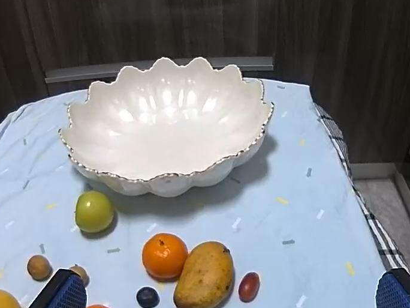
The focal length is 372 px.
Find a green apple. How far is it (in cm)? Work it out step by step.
Position in the image: (93, 210)
Endpoints: (81, 193), (106, 232)
Size in pixels = sqrt((106 - 81)**2 + (232 - 193)**2) = 46 px
Real size ~ 5.0 cm
Distance = focal length * real size / size in pixels = 372 * 5.0 / 46 = 40.4 cm
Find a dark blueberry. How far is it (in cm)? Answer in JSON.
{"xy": [149, 297], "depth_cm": 33.2}
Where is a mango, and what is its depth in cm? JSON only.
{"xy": [205, 276], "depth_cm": 32.7}
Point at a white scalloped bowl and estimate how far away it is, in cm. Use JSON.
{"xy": [164, 123], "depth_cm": 55.4}
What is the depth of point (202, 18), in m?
0.776
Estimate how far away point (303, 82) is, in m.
0.888
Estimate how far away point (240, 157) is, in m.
0.421
